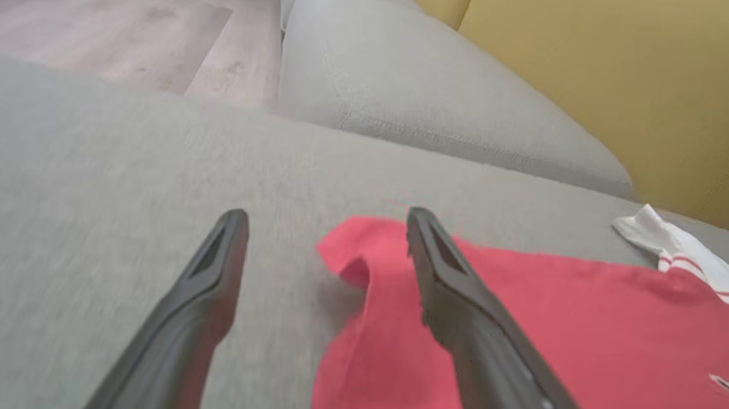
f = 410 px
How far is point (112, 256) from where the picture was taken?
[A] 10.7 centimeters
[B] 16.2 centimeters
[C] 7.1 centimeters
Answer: B
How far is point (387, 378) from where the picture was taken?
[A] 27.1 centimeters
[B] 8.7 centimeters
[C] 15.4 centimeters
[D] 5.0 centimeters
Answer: C
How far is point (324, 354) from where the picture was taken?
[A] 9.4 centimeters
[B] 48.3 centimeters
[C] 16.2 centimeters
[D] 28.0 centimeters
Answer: C
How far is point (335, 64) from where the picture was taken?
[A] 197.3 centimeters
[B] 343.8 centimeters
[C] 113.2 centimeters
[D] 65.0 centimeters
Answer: D
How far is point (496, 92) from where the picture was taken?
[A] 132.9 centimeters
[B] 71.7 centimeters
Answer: B
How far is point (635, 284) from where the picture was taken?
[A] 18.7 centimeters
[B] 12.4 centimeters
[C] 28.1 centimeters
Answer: C
